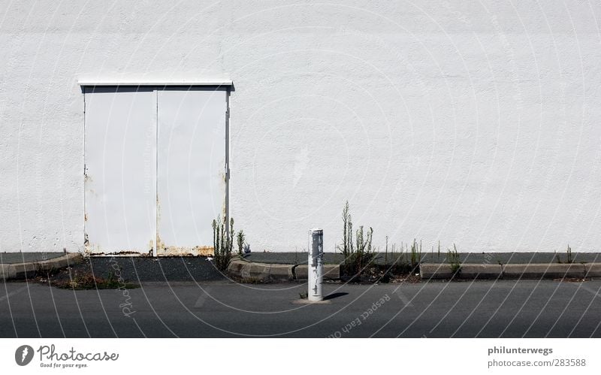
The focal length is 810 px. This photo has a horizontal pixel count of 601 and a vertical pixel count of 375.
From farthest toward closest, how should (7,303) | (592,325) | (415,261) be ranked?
(415,261) → (7,303) → (592,325)

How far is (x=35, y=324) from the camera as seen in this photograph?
8.48 m

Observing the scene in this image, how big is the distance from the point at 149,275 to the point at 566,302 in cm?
600

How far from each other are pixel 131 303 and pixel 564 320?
5.04m

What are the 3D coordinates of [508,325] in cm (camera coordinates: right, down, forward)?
(216, 143, 844)

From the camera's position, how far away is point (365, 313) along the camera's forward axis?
9188 millimetres

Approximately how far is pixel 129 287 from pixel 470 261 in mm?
5239

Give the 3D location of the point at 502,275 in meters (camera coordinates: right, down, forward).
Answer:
(2.93, 1.27, 11.72)

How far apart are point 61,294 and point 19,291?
75 cm

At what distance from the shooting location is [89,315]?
29.8ft

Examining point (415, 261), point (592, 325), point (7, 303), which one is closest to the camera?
point (592, 325)

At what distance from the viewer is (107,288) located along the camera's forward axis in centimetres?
1128

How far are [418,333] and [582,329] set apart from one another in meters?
1.68

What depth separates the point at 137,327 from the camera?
27.4 feet

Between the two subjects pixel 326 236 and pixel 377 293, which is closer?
pixel 377 293

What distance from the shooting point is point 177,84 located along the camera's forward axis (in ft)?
44.6

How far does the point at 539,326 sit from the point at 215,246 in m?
5.94

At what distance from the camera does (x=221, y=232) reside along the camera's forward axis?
13.7m

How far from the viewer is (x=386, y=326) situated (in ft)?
27.6

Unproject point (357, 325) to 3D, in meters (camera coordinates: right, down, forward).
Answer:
(0.60, 1.45, 8.53)

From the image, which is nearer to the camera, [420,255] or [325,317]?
[325,317]

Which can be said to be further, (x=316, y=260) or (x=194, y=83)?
(x=194, y=83)

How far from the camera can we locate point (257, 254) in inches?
533
